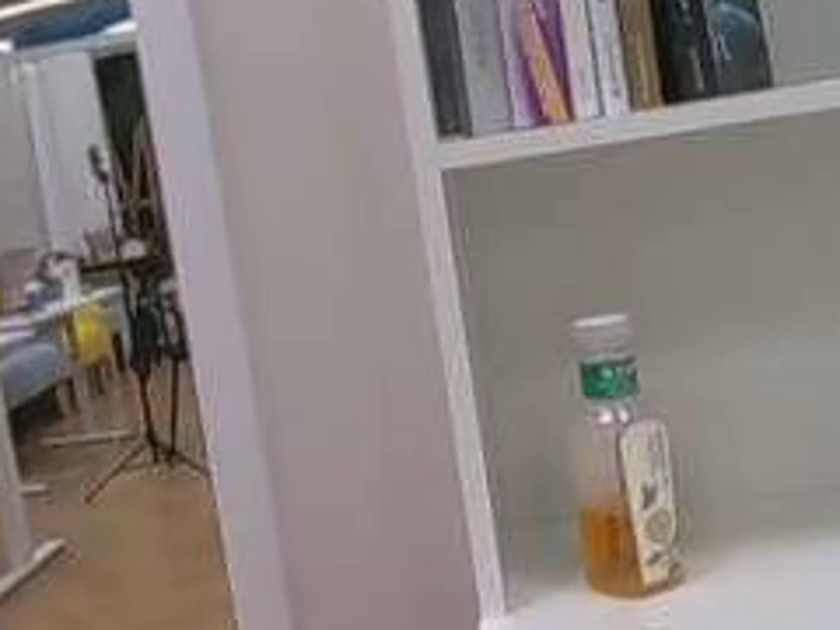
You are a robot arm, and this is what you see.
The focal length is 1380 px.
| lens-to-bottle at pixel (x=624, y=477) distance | 38.7 inches |
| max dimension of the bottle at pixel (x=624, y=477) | 8.1 inches |
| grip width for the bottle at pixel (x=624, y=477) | 2.6 inches |
